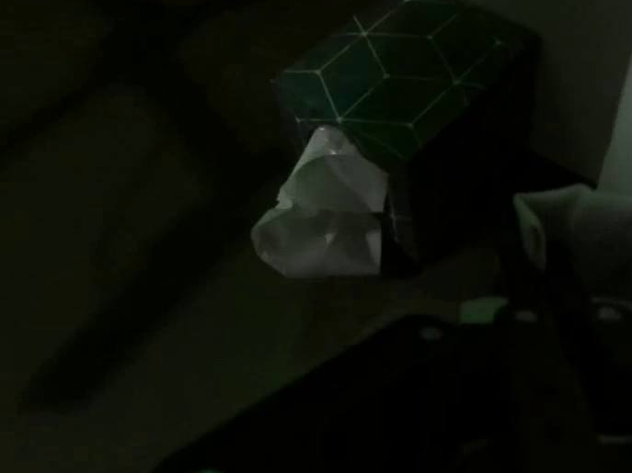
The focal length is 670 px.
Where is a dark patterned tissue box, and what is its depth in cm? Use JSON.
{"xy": [416, 79], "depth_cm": 41.3}
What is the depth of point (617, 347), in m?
0.12
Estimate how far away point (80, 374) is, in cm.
45.9
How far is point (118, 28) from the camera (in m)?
0.69
